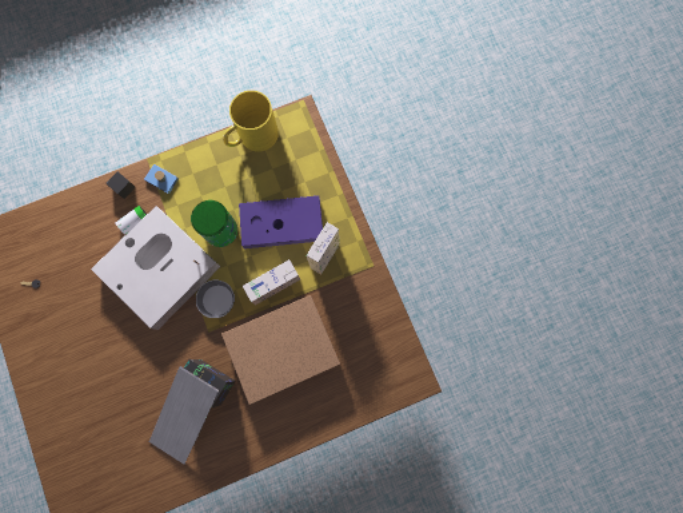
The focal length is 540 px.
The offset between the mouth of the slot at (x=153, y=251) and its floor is 34 millimetres.
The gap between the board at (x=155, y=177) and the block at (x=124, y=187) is 24 millimetres.
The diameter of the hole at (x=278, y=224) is 23 millimetres.
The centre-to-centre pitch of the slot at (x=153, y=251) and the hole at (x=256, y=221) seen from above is 218 millimetres.
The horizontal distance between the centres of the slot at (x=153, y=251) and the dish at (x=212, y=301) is 159 millimetres.
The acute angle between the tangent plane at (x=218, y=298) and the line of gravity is 90°.
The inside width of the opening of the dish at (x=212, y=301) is 76 millimetres.
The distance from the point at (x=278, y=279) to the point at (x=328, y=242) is 145 millimetres.
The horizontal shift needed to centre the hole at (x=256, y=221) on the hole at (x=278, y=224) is 47 millimetres.
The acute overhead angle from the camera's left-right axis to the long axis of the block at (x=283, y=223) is 6°.
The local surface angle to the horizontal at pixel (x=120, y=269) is 0°.
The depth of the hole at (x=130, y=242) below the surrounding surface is 16 millimetres.
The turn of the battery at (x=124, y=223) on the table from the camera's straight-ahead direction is 52°.
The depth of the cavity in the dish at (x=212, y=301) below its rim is 24 millimetres.
